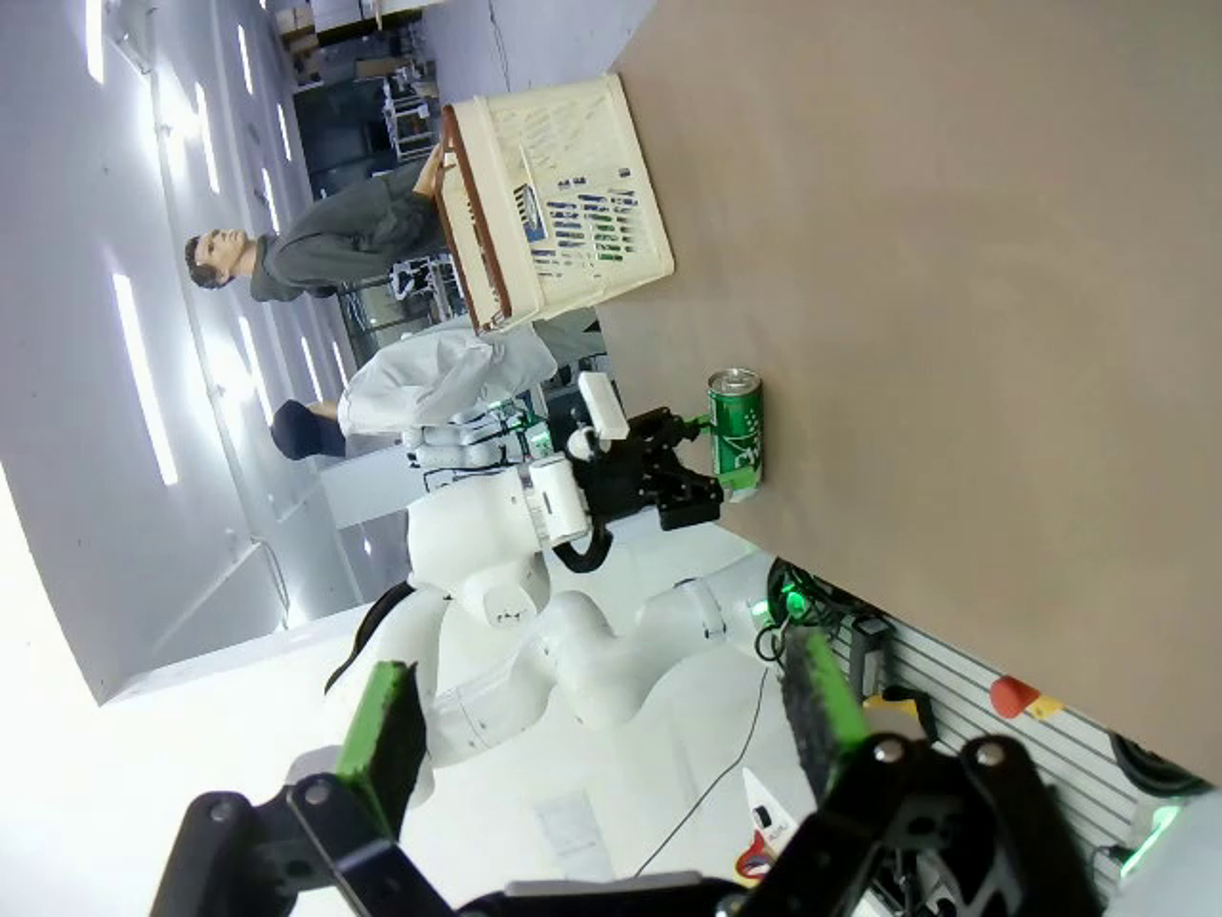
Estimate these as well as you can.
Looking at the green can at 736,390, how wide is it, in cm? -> 5
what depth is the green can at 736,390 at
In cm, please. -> 65
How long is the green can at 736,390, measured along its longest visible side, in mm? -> 139
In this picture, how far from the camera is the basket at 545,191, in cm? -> 71
